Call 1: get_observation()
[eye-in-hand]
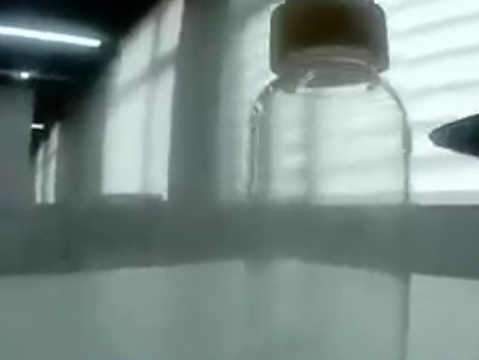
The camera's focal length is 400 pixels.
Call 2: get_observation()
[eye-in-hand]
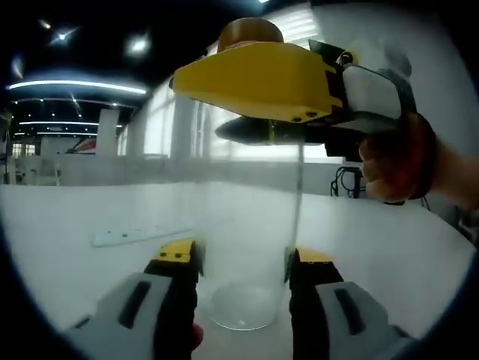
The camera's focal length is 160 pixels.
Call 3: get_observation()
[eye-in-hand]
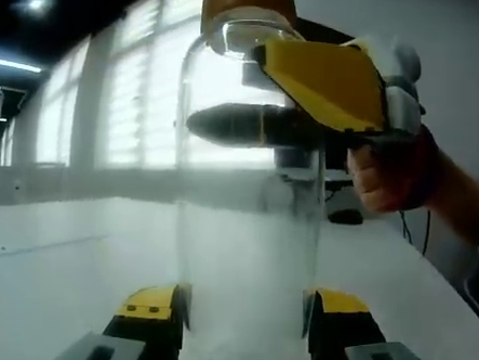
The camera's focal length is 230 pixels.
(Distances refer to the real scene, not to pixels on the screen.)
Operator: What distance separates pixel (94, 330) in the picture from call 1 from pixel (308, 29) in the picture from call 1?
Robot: 39 centimeters
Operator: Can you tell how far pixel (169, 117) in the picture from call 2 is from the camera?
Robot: 245 centimeters
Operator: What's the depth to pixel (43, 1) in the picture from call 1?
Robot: 306 centimeters
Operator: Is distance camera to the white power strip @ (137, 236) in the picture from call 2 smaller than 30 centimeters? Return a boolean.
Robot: True
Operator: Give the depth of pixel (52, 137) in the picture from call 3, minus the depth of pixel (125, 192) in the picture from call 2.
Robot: 188 centimeters
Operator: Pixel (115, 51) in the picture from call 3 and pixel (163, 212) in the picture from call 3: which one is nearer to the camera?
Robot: Pixel (163, 212) in the picture from call 3
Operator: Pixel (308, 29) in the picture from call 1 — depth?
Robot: 13 centimeters
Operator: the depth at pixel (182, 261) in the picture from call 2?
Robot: 7 centimeters
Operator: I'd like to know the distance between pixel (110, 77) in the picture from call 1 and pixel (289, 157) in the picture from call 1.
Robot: 445 centimeters
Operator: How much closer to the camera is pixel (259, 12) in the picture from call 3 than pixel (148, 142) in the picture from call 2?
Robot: 289 centimeters
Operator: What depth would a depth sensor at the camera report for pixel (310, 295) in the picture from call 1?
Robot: 12 centimeters
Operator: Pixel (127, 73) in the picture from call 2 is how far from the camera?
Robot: 210 centimeters
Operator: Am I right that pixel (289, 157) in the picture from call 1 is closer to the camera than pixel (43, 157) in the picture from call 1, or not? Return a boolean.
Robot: True
